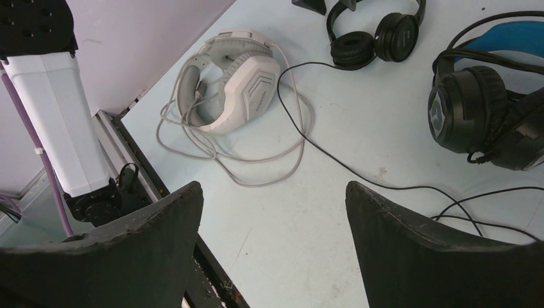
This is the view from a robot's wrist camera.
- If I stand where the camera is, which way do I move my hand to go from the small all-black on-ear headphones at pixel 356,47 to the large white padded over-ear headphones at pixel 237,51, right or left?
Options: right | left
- left
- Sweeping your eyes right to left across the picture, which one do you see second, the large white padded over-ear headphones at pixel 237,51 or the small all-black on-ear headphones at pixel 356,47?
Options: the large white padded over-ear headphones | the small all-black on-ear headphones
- the large white padded over-ear headphones
